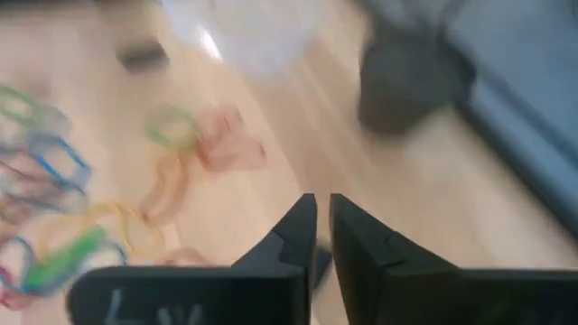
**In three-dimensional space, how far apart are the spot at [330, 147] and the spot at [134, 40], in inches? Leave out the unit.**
12.3

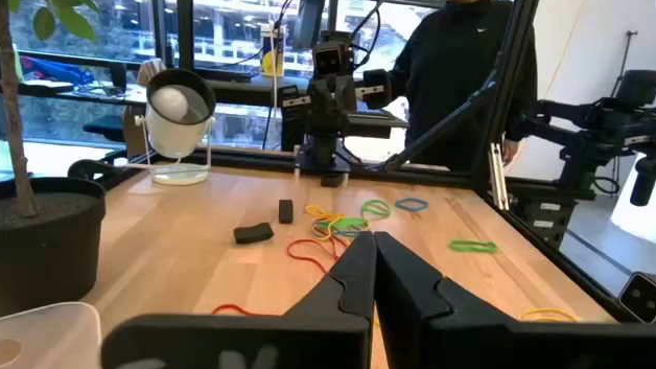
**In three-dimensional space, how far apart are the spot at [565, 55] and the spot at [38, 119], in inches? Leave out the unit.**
184.3

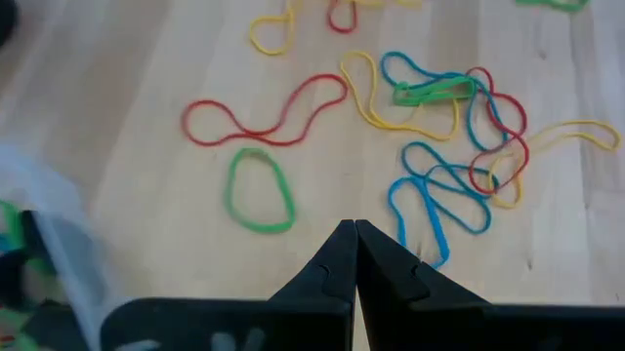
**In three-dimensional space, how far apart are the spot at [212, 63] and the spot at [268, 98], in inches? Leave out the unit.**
2.2

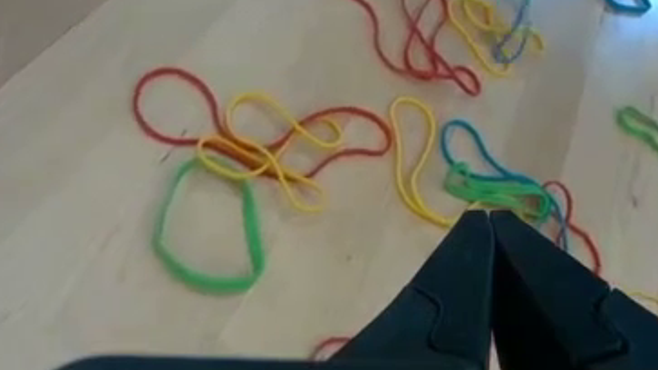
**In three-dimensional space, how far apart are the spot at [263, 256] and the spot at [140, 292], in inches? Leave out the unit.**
2.2

